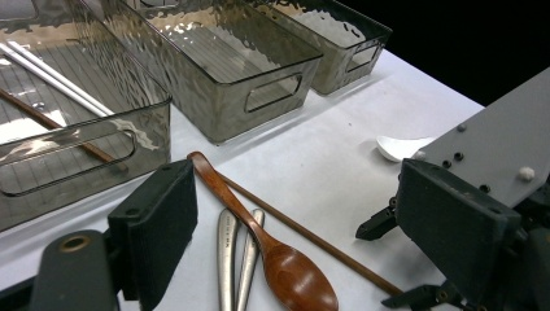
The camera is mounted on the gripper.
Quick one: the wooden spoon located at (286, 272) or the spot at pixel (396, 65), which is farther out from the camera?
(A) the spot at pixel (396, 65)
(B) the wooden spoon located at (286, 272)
A
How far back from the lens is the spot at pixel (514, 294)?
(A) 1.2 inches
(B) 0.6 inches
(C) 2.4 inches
C
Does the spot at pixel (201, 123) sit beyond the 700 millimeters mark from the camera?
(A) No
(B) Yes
A
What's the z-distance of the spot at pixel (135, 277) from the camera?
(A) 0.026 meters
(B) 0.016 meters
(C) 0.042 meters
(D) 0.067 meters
D
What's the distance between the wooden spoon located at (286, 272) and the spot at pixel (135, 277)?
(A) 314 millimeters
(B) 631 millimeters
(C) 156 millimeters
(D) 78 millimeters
C
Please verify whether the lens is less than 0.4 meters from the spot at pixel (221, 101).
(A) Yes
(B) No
A
